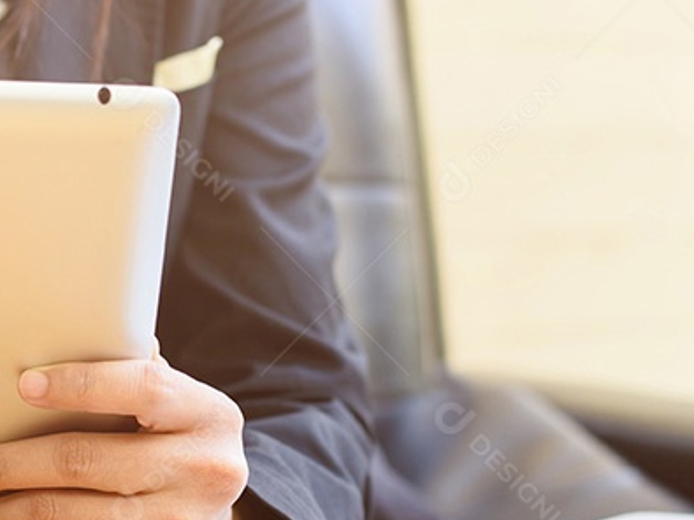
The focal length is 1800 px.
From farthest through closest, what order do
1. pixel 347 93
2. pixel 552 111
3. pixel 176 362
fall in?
pixel 552 111, pixel 347 93, pixel 176 362

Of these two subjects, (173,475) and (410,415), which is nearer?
(173,475)

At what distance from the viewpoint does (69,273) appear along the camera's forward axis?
0.70m

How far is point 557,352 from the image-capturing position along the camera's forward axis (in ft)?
9.60

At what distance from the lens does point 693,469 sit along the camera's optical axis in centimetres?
152

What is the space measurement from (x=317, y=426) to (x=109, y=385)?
373 millimetres

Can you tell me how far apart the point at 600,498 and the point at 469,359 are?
1392 mm

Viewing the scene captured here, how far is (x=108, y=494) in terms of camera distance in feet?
2.54

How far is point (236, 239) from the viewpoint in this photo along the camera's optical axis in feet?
4.08

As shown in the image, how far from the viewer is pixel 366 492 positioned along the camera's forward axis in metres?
1.14

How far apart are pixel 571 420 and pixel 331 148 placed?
34cm

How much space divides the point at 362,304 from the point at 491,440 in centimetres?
18

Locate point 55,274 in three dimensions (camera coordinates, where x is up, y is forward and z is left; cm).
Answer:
(-1, 70, 11)

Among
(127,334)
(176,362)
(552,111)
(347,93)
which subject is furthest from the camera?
(552,111)

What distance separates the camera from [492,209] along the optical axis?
2.92 meters

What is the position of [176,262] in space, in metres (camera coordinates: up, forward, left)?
(0.00, 1.26, 0.12)

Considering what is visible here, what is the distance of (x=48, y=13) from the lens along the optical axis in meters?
1.27

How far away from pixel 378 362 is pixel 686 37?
1.30m

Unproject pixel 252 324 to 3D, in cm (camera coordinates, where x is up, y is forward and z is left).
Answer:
(-4, 120, 6)

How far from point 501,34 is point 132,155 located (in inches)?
89.7

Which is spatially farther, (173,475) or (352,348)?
(352,348)

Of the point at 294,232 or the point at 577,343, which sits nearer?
the point at 294,232

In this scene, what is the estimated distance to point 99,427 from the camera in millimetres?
757
